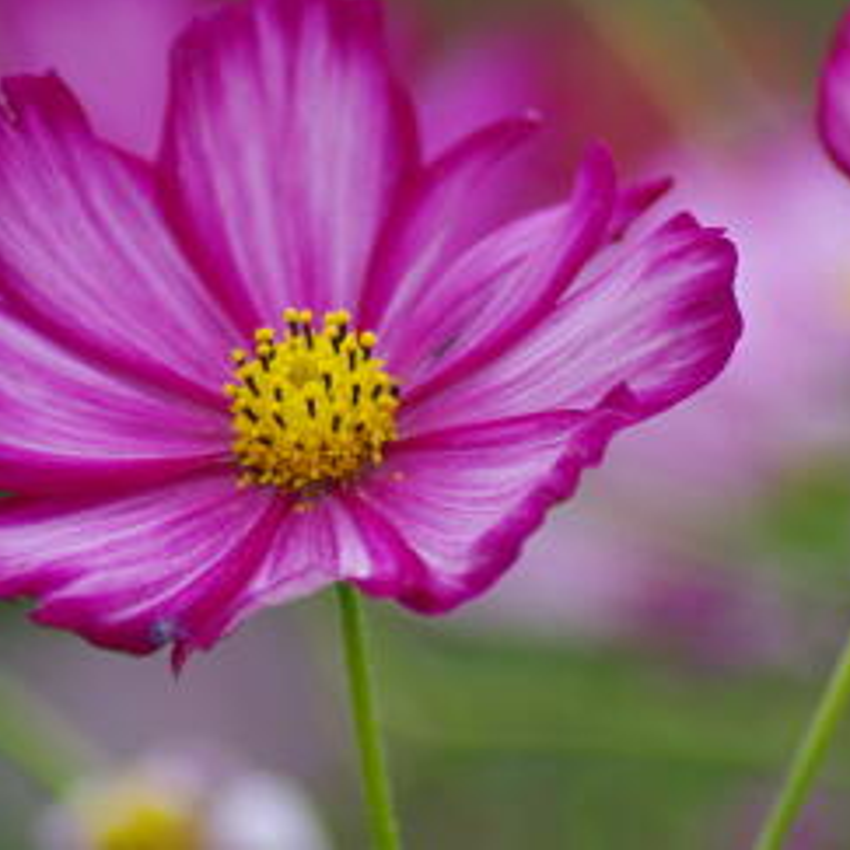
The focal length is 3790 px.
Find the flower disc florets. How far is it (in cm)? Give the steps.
Position in the image: (313, 404)
Endpoints: (274, 484), (351, 316)
Apparent size = √((351 − 274)² + (484 − 316)²) = 185 px
Actual size ≈ 1.5 cm
Distance = focal length × actual size / apparent size = 3790 × 1.5 / 185 = 30.7 cm
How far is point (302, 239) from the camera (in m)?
0.316
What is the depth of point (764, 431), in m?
0.454
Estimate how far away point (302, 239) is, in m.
0.316
